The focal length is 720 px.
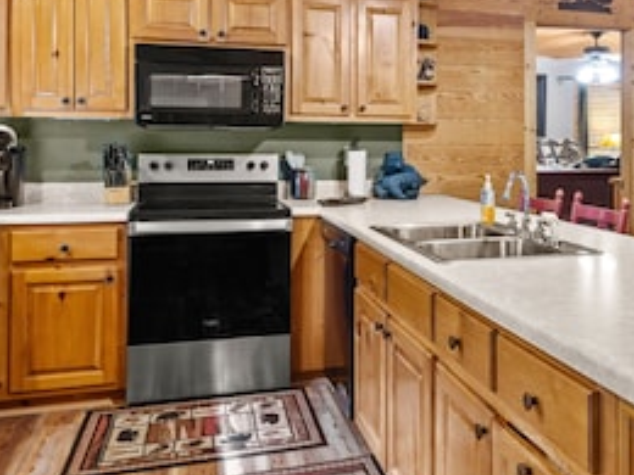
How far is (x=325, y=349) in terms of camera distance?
12.3 ft

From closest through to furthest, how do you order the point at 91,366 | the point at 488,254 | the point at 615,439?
the point at 615,439
the point at 488,254
the point at 91,366

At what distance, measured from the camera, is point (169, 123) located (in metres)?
3.72

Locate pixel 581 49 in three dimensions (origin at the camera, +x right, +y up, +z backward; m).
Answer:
(3.54, 2.51, -9.08)

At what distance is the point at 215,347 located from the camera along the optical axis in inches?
140

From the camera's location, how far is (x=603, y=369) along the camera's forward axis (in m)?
1.06

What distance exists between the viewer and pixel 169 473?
9.48 ft

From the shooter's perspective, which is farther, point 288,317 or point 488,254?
point 288,317

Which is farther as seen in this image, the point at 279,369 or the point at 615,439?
the point at 279,369

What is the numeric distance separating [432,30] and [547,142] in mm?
5764

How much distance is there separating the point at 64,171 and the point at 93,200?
8.5 inches

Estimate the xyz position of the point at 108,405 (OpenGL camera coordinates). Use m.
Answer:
(-0.93, -0.76, -3.59)

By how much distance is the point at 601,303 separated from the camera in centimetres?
145

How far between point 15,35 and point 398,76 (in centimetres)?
191

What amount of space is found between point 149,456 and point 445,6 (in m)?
3.00

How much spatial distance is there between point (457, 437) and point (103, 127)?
291 centimetres

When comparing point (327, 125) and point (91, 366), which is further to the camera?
point (327, 125)

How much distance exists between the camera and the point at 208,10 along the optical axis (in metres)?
3.72

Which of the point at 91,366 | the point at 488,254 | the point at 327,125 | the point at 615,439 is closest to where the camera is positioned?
the point at 615,439

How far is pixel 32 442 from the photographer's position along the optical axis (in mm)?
3246

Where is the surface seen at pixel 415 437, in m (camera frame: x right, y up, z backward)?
(0.30, -0.58, -2.14)

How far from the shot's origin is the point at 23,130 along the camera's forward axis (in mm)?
4011

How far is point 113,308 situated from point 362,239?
4.53 feet
